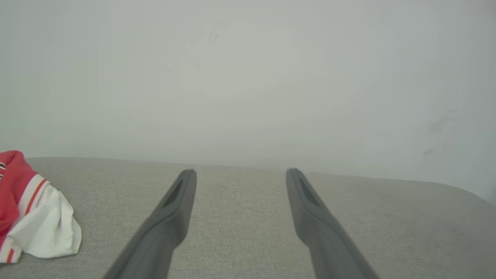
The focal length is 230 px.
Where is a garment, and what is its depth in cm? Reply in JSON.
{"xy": [14, 219], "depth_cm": 24.0}
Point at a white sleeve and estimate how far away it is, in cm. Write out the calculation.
Position in the image: (44, 233)
Edges: (32, 255), (71, 206)
Size in pixels = √((71 - 32)² + (255 - 206)²) = 63 px
Physical size ≈ 6.5 cm
Distance from the camera = focal length · physical size / size in pixels = 230 · 6.5 / 63 = 23.7 cm
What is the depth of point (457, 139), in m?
0.749
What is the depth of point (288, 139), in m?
0.674
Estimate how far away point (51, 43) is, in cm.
50.1
